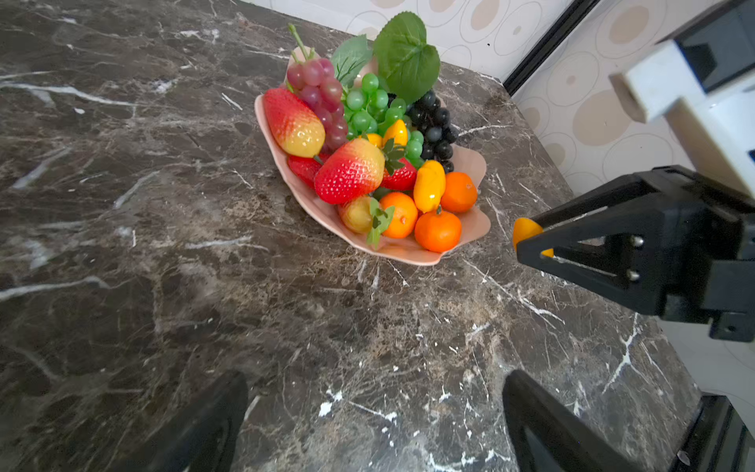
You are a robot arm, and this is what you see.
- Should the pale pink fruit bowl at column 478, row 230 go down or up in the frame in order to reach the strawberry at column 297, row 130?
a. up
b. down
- a. up
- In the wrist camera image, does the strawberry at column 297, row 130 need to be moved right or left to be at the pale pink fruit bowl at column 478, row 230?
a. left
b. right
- b. right
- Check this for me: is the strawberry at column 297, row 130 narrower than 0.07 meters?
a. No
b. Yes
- b. Yes
